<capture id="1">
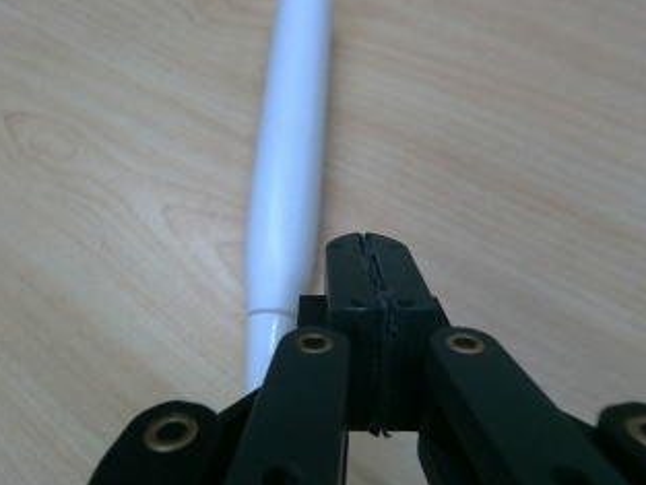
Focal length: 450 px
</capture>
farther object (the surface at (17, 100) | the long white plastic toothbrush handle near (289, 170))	the surface at (17, 100)
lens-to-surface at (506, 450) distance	2.0in
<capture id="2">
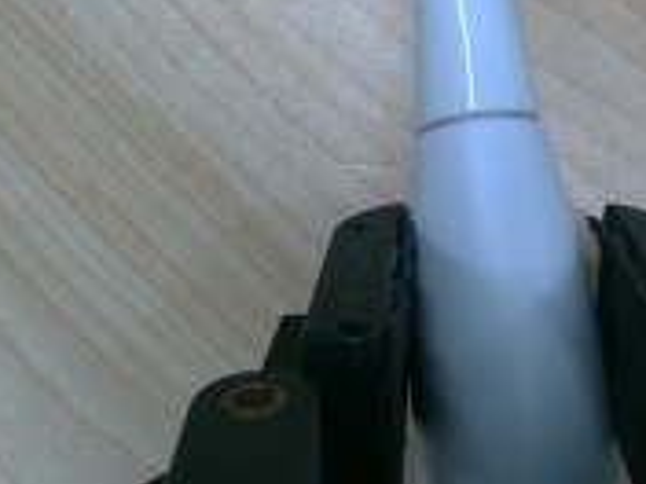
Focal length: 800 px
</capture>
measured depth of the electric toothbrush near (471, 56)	3.5in
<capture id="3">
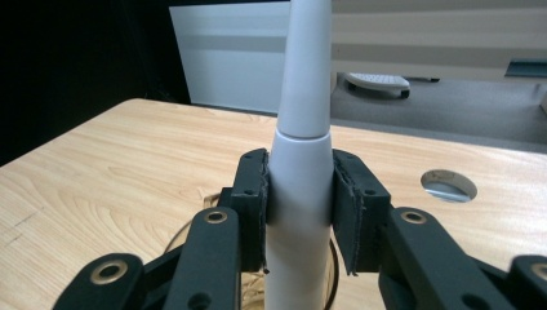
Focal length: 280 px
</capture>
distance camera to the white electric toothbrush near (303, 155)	3.4in
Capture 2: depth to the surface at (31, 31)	4.9in
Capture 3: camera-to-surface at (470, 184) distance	10.9in
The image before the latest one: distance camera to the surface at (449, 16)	3.5in
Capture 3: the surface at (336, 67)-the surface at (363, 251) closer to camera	the surface at (363, 251)
